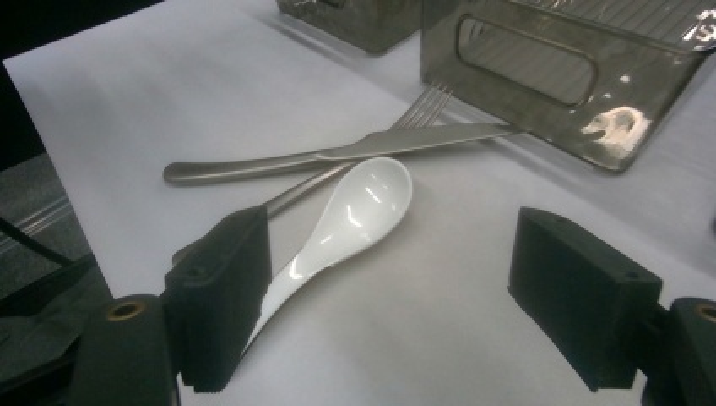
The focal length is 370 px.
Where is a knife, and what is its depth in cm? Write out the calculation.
Location: (394, 141)
Opposite edges: (164, 177), (505, 125)
Apparent size = sqrt((505 - 164)^2 + (177 - 125)^2) = 345 px
True size: about 21.9 cm
Depth = focal length * true size / apparent size = 370 * 21.9 / 345 = 23.5 cm
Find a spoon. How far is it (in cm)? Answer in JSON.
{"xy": [367, 207], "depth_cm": 20.1}
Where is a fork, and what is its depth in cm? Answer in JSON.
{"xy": [424, 112], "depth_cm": 25.3}
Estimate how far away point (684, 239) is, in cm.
18.1
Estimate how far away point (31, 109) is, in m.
0.310
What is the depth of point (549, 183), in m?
0.210
